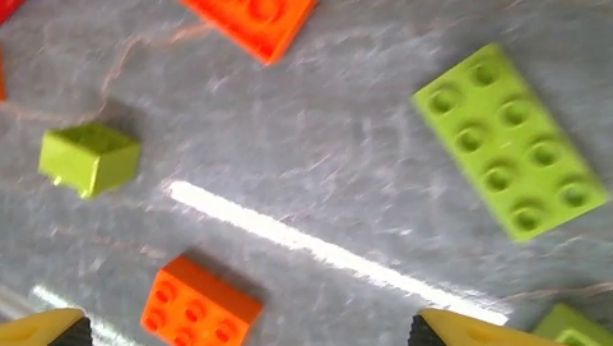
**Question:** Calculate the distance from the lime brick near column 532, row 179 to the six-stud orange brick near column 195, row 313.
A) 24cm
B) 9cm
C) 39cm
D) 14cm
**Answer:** D)

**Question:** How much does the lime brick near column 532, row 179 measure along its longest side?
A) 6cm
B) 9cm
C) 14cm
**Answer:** A)

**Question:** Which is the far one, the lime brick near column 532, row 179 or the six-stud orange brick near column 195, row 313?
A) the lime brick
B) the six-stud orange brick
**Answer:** B)

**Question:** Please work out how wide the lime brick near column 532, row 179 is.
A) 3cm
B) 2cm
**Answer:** A)

